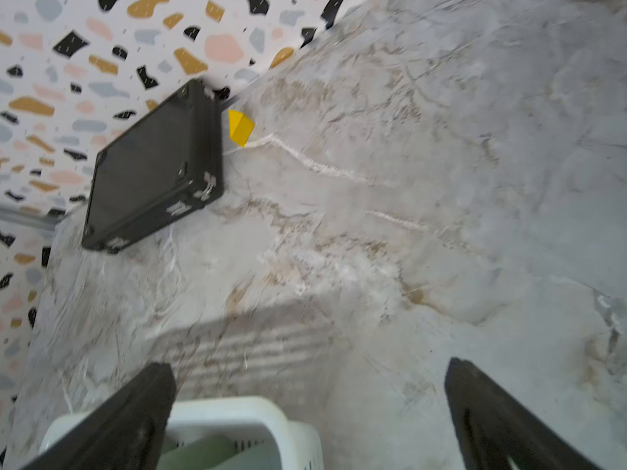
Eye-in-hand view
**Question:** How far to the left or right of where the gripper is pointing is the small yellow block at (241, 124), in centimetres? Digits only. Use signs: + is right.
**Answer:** -11.3

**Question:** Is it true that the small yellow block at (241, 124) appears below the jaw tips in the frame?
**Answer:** no

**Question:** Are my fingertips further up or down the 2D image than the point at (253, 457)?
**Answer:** up

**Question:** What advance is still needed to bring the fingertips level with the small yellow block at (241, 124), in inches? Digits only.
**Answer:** 15.7

